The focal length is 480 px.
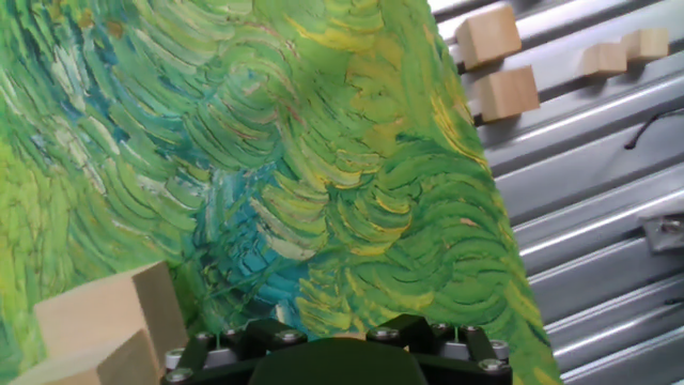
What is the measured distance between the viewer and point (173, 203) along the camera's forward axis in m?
0.34

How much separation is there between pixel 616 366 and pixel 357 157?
0.25m

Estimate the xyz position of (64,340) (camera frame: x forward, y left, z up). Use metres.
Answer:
(0.283, 0.164, -0.089)

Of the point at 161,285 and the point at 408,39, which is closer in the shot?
the point at 161,285

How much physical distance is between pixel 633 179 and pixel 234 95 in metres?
0.30

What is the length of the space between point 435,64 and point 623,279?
211 millimetres

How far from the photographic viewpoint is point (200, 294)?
34.4cm

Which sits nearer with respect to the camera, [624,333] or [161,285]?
[161,285]

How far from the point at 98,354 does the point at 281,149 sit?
0.17 meters

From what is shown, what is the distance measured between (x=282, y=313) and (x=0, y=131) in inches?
9.22

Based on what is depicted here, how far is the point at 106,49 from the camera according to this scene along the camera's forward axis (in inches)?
13.30

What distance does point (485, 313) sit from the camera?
354mm

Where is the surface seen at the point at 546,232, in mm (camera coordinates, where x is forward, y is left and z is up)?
(357, -149, -33)

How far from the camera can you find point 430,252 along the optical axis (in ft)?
1.15

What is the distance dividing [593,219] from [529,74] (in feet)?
0.40

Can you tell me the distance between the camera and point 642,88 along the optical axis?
0.36m

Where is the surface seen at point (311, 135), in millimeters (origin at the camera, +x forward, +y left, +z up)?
(345, 24, 38)

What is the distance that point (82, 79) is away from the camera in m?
0.34

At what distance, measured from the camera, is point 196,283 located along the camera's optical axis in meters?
0.34

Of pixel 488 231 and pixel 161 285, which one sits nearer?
pixel 161 285

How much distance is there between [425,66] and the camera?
13.66 inches
